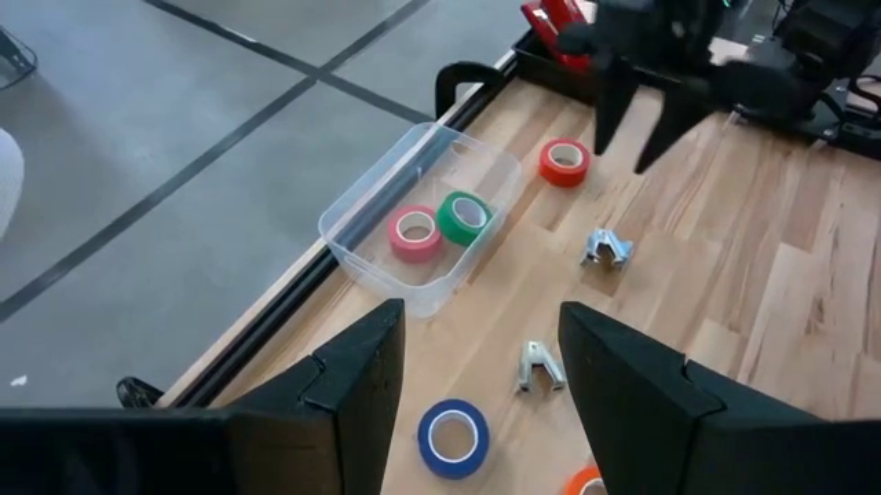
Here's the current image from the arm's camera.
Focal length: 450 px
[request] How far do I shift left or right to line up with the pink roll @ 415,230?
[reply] Should be 0.044 metres left.
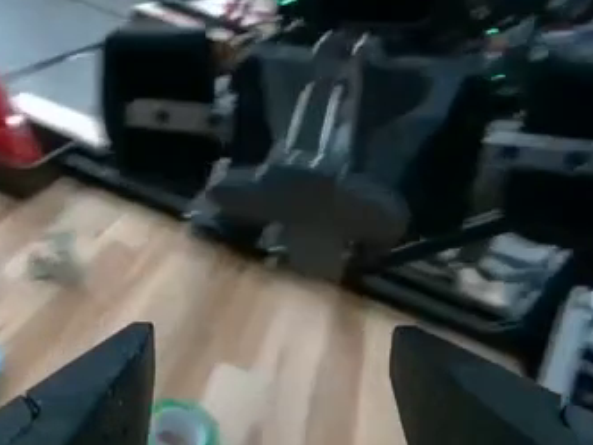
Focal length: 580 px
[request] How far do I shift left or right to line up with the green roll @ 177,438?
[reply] Should be 0.045 metres left.
